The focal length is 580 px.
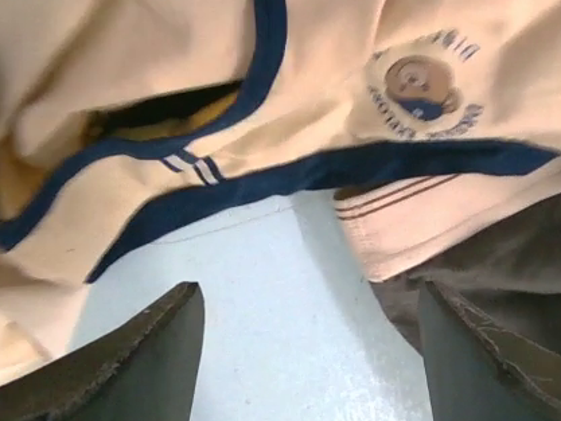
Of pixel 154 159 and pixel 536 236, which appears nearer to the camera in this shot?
pixel 154 159

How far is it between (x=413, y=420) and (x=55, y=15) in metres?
0.23

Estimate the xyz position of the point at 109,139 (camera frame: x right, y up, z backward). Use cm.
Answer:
(-5.1, 2.1, -17.8)

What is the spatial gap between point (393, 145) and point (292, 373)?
11.9 centimetres

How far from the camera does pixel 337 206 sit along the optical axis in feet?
0.71

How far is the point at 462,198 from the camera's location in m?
0.21

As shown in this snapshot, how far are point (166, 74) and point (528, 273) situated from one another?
15.6 cm

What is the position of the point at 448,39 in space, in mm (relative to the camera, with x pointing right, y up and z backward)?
(47, 48, -160)

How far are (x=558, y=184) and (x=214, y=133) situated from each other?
0.14 m

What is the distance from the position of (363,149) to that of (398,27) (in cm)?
5.6

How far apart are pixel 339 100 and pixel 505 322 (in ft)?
0.39

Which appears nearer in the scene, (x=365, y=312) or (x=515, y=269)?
(x=515, y=269)

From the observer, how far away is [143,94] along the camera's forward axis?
0.519ft

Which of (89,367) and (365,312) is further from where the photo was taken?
(365,312)

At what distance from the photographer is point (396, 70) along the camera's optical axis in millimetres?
169

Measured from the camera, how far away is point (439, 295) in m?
0.13

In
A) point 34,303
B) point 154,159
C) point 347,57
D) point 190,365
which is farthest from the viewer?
point 34,303

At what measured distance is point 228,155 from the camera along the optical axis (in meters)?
0.21

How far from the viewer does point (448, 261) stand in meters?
0.22

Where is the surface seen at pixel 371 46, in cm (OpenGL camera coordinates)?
(2.5, 4.4, -15.5)

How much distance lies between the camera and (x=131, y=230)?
22.1 cm

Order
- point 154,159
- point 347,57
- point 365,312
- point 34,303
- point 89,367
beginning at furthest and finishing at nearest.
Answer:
point 365,312
point 34,303
point 154,159
point 347,57
point 89,367

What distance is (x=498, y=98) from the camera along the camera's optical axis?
166 mm
